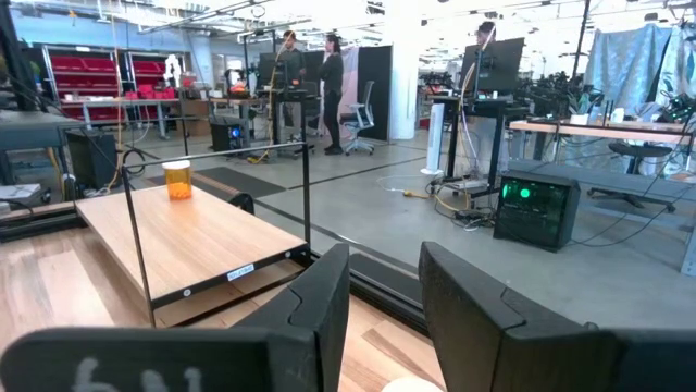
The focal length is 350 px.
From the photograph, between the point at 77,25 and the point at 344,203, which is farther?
the point at 77,25

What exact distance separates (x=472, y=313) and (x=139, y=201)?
66.8 centimetres

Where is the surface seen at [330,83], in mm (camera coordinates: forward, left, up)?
(4323, 270, 1409)

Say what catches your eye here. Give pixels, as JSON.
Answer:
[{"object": "white cap", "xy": [411, 384]}]

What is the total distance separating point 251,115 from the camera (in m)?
4.54

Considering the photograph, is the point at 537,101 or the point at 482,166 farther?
the point at 482,166

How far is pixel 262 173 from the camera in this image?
407.7 centimetres

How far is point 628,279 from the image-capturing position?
212.3 centimetres

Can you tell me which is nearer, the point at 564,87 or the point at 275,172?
the point at 564,87

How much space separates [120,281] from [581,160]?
147.50 inches

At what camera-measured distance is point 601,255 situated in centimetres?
241.5

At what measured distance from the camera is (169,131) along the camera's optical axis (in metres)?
4.85

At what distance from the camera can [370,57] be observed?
204.53 inches

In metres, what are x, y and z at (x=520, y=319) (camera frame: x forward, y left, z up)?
(0.062, -0.030, -0.021)

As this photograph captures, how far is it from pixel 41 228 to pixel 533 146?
309.2cm

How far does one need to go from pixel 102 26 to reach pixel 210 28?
1.26 meters

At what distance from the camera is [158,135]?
481.6 cm

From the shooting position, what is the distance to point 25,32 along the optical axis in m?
3.96
